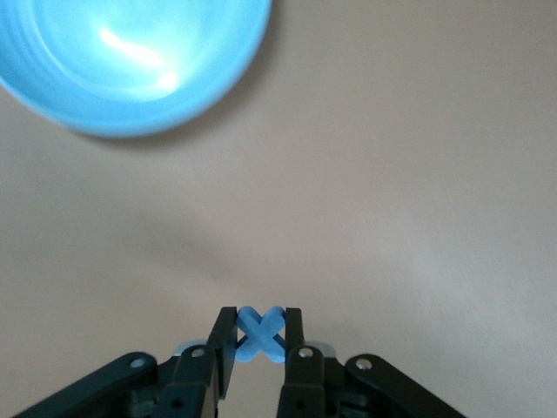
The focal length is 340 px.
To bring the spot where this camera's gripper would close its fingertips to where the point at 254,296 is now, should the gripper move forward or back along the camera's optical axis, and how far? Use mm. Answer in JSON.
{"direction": "forward", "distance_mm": 78}

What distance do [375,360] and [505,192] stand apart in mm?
198

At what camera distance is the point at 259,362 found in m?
0.244

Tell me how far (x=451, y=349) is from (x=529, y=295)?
0.231ft

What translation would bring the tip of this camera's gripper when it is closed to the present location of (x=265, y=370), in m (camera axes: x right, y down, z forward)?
(-0.001, 0.053, 0.080)

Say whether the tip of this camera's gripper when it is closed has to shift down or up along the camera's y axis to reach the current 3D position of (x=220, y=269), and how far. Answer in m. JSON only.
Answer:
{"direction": "up", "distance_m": 0.022}

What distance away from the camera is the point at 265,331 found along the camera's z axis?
15.1cm

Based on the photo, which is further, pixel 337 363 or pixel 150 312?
pixel 150 312

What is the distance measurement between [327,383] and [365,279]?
0.472 ft

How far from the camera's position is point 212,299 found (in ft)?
0.793

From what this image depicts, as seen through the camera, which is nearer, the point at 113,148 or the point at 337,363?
the point at 337,363

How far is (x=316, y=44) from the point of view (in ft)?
0.779

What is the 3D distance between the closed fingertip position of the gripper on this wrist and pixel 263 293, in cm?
7.8

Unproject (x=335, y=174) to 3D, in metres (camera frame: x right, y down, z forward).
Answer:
(0.039, -0.027, 0.241)

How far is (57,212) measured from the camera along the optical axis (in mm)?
237

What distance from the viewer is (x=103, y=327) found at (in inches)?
9.47

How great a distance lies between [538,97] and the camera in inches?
9.54

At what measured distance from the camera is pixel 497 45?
0.241m

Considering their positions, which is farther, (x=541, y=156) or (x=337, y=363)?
(x=541, y=156)

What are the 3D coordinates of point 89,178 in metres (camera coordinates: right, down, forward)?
(-0.136, -0.024, 0.237)

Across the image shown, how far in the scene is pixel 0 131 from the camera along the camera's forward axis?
235mm

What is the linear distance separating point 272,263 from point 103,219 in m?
0.125

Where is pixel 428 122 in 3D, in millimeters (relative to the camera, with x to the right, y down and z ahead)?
(106, -65, 241)

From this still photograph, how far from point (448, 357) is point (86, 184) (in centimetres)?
29.1

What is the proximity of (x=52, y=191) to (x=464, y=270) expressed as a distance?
0.989ft
